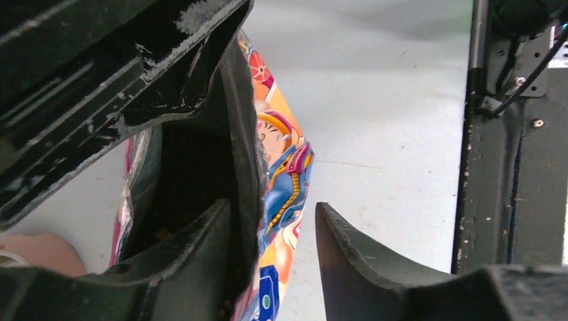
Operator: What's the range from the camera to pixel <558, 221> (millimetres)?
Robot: 394 millimetres
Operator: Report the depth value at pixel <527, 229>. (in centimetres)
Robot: 39.5 centimetres
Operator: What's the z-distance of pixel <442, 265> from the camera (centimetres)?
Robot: 40.4 centimetres
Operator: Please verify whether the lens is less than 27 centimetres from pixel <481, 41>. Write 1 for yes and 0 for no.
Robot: 0
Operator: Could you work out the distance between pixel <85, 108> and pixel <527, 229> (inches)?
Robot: 19.0 inches
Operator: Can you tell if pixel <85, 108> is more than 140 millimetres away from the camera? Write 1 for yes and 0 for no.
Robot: 0
